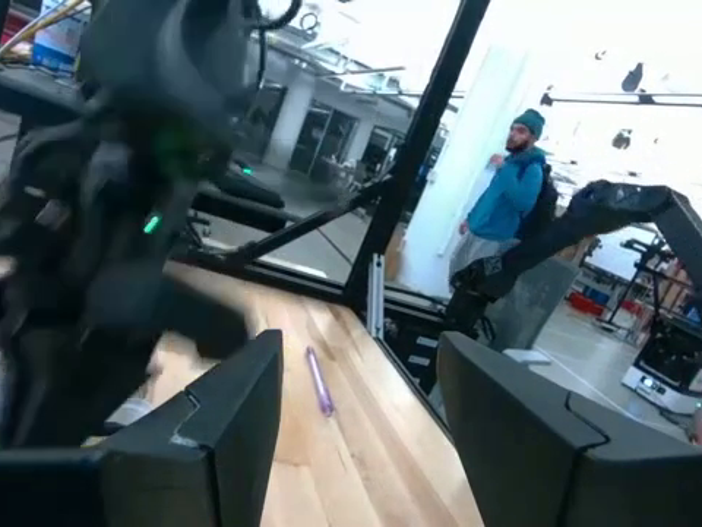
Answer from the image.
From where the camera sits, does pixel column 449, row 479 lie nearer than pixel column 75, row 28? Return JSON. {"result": true}
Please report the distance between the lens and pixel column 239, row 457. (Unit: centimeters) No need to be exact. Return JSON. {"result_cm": 7}
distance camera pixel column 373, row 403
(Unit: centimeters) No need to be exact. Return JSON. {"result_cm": 55}
